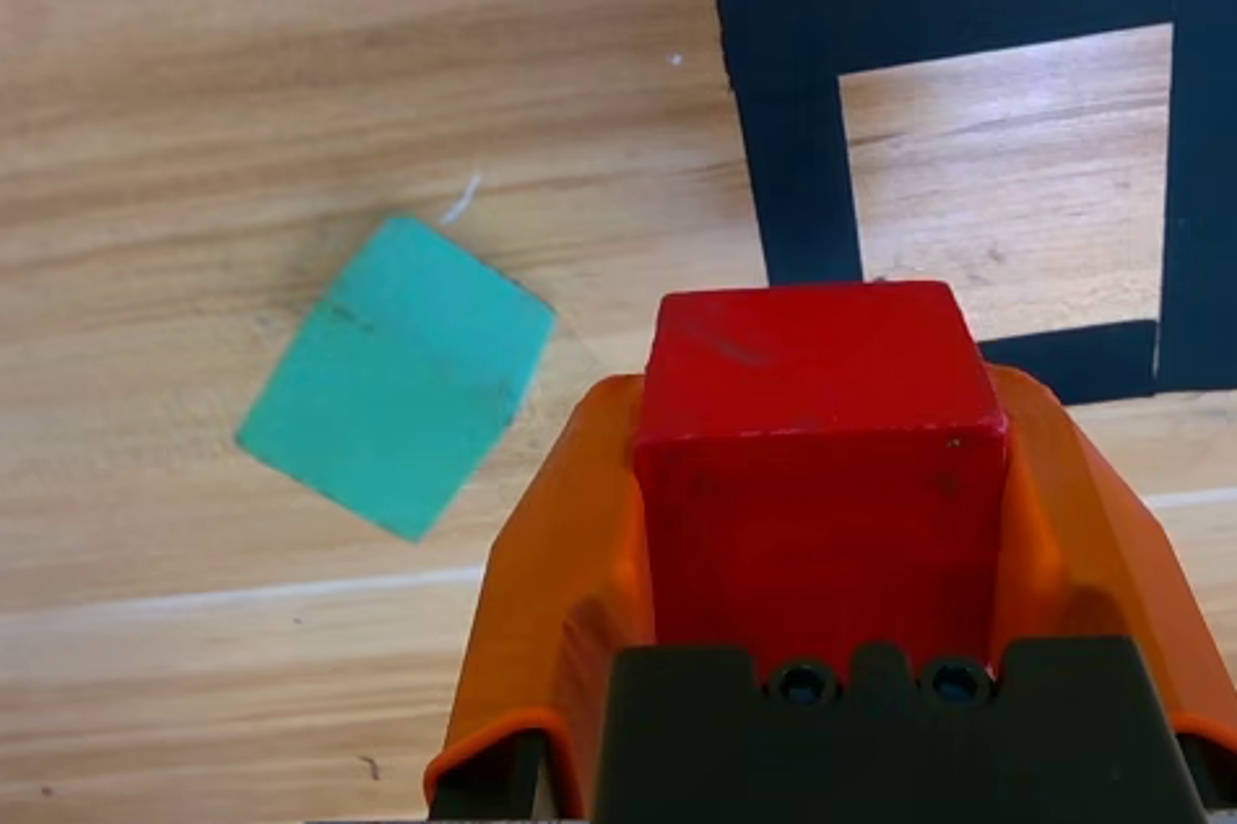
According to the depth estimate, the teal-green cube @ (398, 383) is 18.3 cm from the camera.
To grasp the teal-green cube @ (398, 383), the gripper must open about 3.9 cm.
